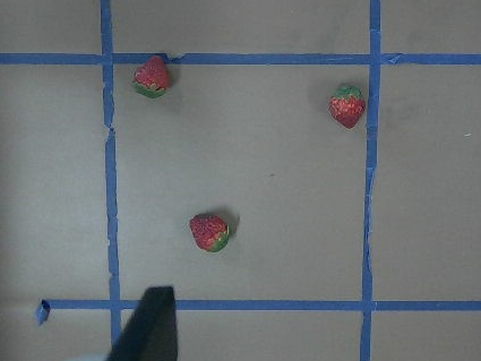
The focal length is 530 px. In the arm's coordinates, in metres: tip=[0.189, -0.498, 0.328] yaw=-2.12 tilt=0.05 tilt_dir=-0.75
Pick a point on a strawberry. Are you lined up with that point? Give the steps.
Strawberry: pixel (348, 104)
Where the gripper would land: (306, 149)
Offset right in the picture: about 0.036 m
Offset up in the picture: about 0.042 m
Picture right, in the arm's axes = (cos(yaw), sin(yaw)) = (cos(-2.12), sin(-2.12)) = (-0.522, -0.853)
Picture up, in the arm's axes = (-sin(yaw), cos(yaw)) = (0.853, -0.522)
Move = offset right * picture right + offset up * picture up = 0.036 * (-0.522, -0.853) + 0.042 * (0.853, -0.522) = (0.017, -0.053) m
Goal = tip + move = (0.189, -0.498) + (0.017, -0.053) = (0.206, -0.551) m
Distance to move = sqrt(0.017^2 + (-0.053)^2) = 0.056 m
Lined up (within 0.02 m)? 0.056 >= 0.02, so no
